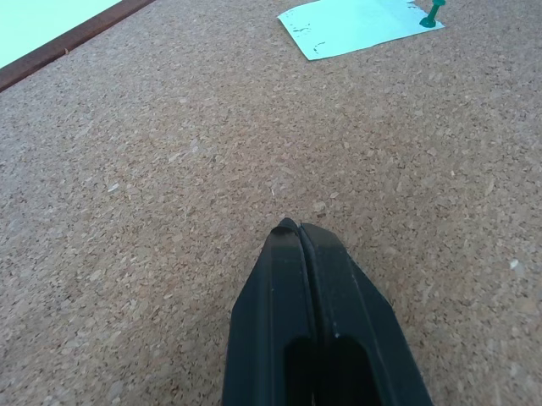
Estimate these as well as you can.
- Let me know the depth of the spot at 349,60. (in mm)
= 160
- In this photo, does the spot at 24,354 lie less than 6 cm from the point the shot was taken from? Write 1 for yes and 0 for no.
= 0
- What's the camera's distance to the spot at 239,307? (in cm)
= 7.0
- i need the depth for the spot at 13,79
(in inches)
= 7.0
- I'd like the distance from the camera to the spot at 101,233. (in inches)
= 4.5
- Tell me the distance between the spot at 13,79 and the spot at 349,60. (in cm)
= 17.6
